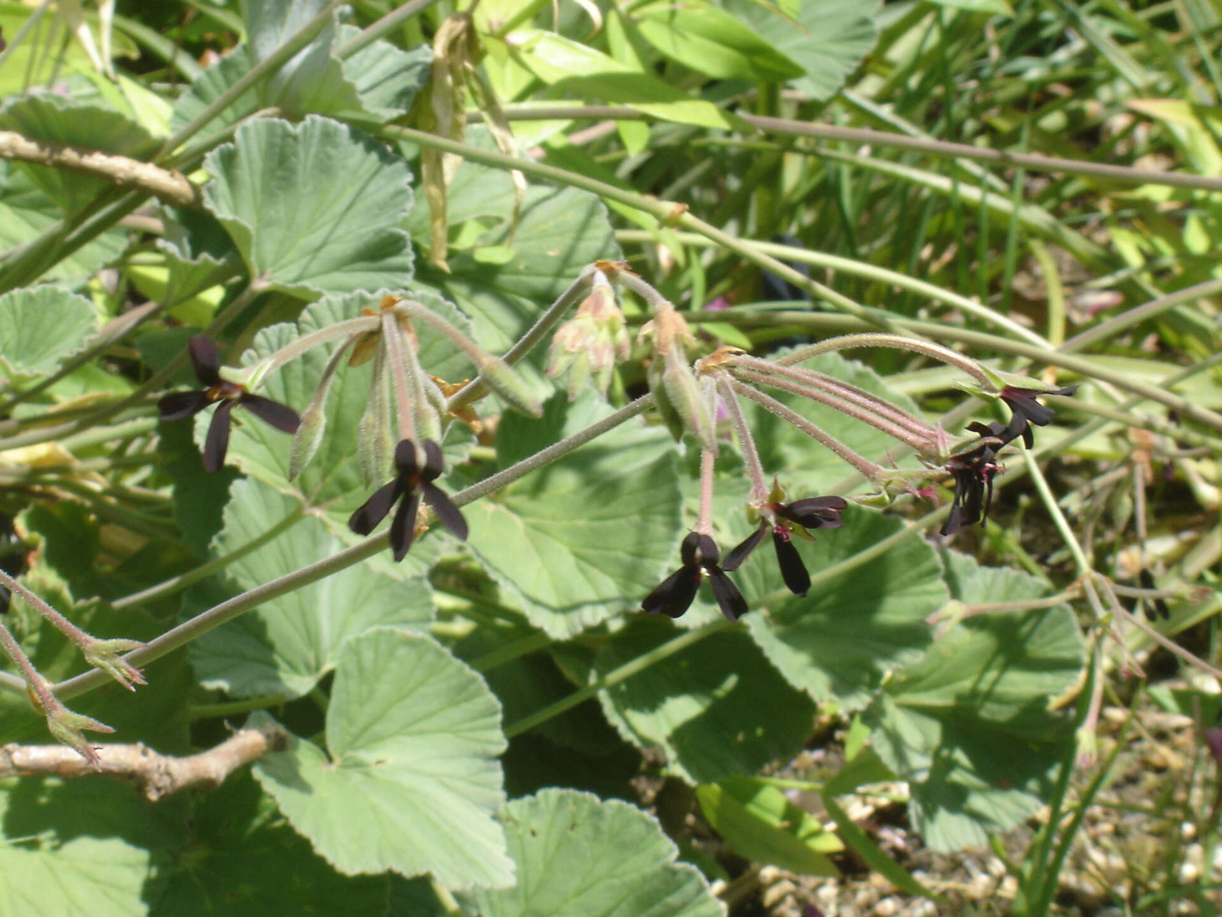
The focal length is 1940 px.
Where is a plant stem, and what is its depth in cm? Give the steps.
Location: (339, 558)
Edge pixels: (60, 694), (647, 406)
Size in pixels = √((647 - 60)² + (694 - 406)²) = 654 px
Physical size ≈ 16.1 cm
Distance from the camera = focal length · physical size / size in pixels = 1940 · 16.1 / 654 = 47.8 cm
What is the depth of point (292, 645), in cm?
64.3
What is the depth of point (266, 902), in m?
0.630
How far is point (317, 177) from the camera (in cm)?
62.5
